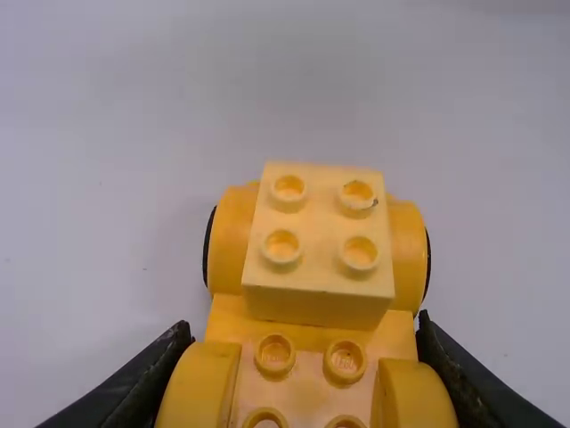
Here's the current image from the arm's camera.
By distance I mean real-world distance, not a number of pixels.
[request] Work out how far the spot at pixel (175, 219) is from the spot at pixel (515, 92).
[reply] approx. 18 cm
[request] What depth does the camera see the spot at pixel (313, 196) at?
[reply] approx. 8 cm
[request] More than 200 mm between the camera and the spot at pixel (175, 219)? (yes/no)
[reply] no
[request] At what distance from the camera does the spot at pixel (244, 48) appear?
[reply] approx. 19 cm
